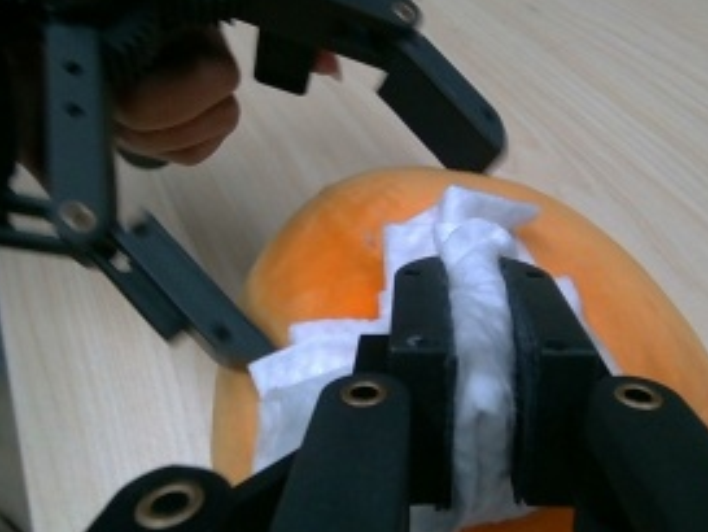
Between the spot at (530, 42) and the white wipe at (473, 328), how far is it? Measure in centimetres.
The distance is about 31.5 cm.
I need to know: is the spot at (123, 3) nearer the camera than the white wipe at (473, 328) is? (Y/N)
N
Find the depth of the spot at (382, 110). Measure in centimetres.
Depth: 31.6 cm.
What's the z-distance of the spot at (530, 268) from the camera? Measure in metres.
Close to 0.094 m.
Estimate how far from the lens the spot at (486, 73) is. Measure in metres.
Somewhere near 0.328 m.
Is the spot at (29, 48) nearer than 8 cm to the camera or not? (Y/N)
N
